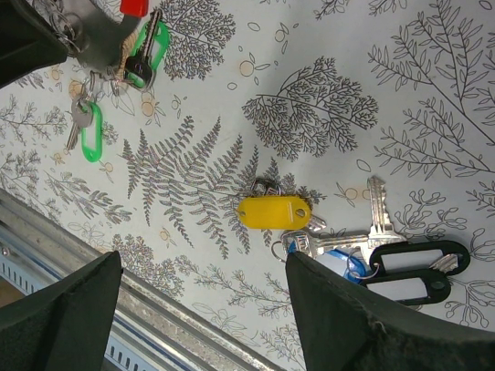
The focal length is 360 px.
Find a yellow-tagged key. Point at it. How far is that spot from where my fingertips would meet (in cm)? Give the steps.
Where the fingertips would meet: at (204, 257), depth ≈ 14.9 cm
Yellow-tagged key: at (274, 212), depth ≈ 22.6 cm
Ahead = object depth − fingertip depth = 22.6 − 14.9 = 7.7 cm
Right of the fingertips ≈ 4.4 cm
Down from the fingertips ≈ -1.9 cm
Total distance = √(ahead² + right² + down²) = √(7.7² + 4.4² + (-1.9)²) = 9.1 cm
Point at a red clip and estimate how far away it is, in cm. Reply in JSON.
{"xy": [136, 4], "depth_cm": 23.1}
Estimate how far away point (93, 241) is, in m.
0.340
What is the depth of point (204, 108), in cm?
23.4
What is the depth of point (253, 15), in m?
0.199
